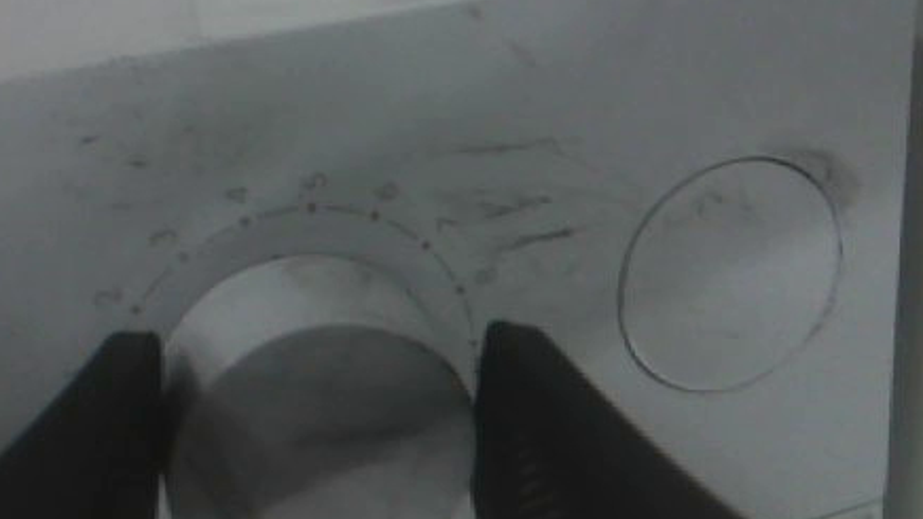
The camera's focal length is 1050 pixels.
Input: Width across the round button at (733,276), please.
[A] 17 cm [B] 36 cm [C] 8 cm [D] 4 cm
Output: [D]
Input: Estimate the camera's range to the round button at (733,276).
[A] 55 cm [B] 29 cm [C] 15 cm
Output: [C]
